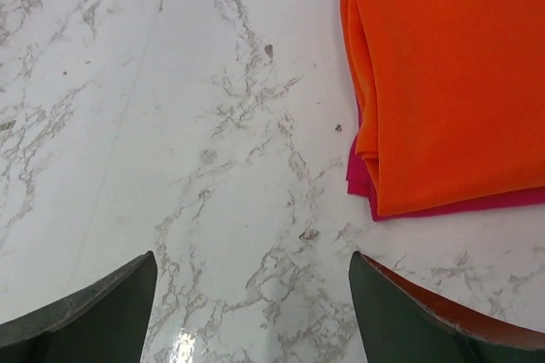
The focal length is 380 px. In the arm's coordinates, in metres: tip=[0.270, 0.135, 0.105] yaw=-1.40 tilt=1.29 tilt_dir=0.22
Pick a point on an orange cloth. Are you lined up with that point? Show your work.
Orange cloth: at (459, 60)
Where the gripper would land if it went straight down: (278, 307)
Offset right in the picture ≈ 0.115 m
Offset up in the picture ≈ 0.125 m
Picture right, in the arm's axes = (cos(yaw), sin(yaw)) = (cos(-1.40), sin(-1.40)) = (0.170, -0.985)
Picture up, in the arm's axes = (-sin(yaw), cos(yaw)) = (0.985, 0.170)
Move = offset right * picture right + offset up * picture up = 0.115 * (0.170, -0.985) + 0.125 * (0.985, 0.170) = (0.143, -0.092) m
New position = tip + move = (0.270, 0.135) + (0.143, -0.092) = (0.413, 0.043) m
Distance to move = sqrt(0.143^2 + (-0.092)^2) = 0.170 m
Lined up (within 0.02 m)? 0.170 >= 0.02, so no
